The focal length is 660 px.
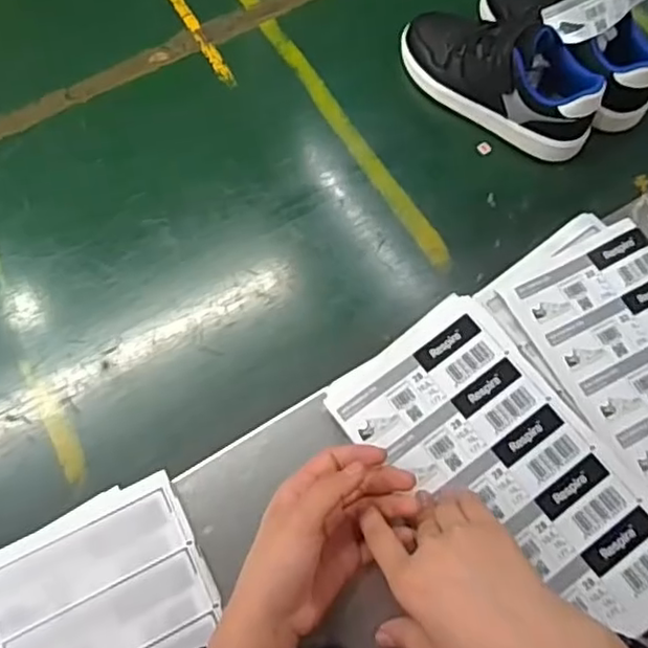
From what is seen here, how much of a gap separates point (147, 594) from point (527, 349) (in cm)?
32.4

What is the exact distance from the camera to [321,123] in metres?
0.620

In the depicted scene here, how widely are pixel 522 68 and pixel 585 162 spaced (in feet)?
0.384

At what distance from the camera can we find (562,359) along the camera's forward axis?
0.522 metres

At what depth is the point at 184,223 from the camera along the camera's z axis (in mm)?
579

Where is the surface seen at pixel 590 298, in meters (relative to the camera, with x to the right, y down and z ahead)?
(0.212, -0.021, 0.542)

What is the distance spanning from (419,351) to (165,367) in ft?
0.666

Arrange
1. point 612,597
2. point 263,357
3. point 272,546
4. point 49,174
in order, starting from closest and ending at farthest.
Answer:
point 272,546 → point 612,597 → point 263,357 → point 49,174

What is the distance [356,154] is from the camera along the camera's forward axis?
2.008ft

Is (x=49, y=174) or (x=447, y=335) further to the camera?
(x=49, y=174)

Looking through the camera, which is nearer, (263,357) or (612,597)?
(612,597)

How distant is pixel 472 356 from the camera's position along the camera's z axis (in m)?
0.510

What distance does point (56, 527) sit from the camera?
462 mm

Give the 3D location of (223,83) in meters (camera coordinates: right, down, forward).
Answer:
(-0.100, -0.239, 0.631)

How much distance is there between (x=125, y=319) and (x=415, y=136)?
324 millimetres

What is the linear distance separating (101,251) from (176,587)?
0.919 ft

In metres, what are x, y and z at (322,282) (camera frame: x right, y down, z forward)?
(-0.001, -0.036, 0.563)

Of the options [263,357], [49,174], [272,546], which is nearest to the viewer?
[272,546]

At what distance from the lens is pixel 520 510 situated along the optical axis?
48.0 centimetres

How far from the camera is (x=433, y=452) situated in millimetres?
492

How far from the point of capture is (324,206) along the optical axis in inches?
23.17

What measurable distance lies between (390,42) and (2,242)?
429mm

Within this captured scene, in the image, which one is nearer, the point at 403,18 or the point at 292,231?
the point at 292,231
